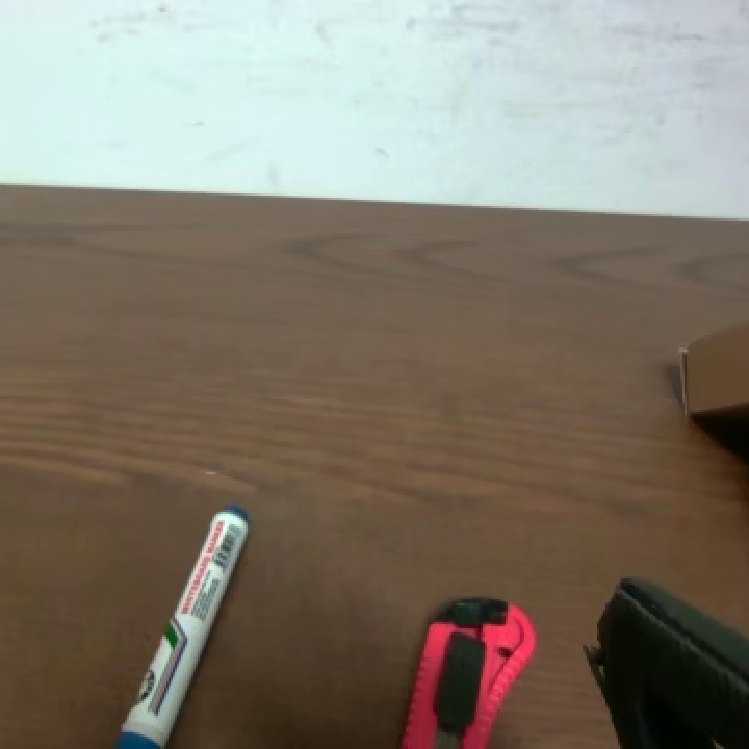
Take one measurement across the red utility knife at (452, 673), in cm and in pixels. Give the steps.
Actual size ≈ 3.2 cm
Endpoints: (419, 666), (510, 688)
Apparent size = √((510 − 419)² + (688 − 666)²) = 94 px
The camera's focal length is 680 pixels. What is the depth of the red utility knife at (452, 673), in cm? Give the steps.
Depth = focal length × actual size / apparent size = 680 × 3.2 / 94 = 23.1 cm
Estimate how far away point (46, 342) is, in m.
0.411
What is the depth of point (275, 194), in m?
0.589
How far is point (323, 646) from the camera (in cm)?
25.2
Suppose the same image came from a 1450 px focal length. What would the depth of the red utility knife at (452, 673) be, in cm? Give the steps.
Depth = focal length × actual size / apparent size = 1450 × 3.2 / 94 = 49.4 cm
